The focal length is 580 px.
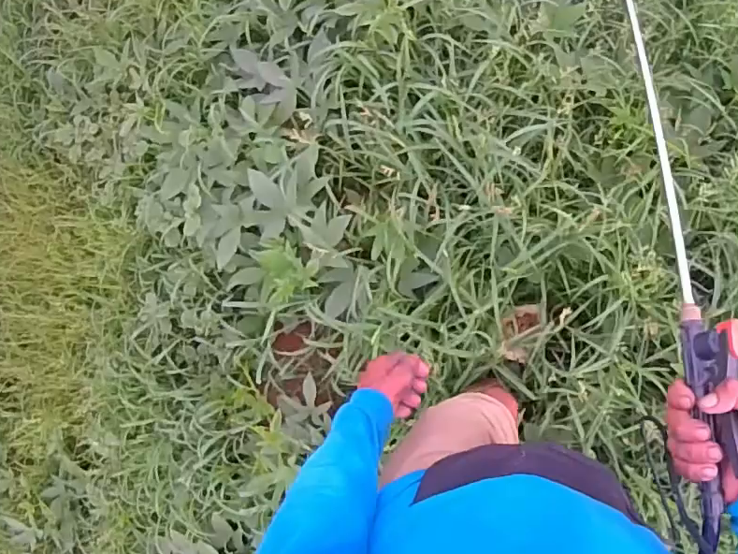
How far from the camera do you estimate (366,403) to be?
25.16 inches

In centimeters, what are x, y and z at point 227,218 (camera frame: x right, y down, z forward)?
(-28.7, -11.9, 112.6)

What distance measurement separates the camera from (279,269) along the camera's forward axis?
1.075 m

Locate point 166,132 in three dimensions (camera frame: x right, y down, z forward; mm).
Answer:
(-456, -312, 1173)

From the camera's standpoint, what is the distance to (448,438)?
0.638 m

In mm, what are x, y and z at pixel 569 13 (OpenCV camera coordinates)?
(358, -538, 1015)

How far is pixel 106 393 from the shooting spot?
3.938 feet

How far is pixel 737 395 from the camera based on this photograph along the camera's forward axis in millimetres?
367

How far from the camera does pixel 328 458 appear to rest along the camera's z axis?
1.844ft

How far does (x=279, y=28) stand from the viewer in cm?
112.8

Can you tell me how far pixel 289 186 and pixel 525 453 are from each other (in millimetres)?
723

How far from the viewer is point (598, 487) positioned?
511 mm

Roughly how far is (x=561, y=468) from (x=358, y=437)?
21.6cm

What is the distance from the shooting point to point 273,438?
100.2 centimetres
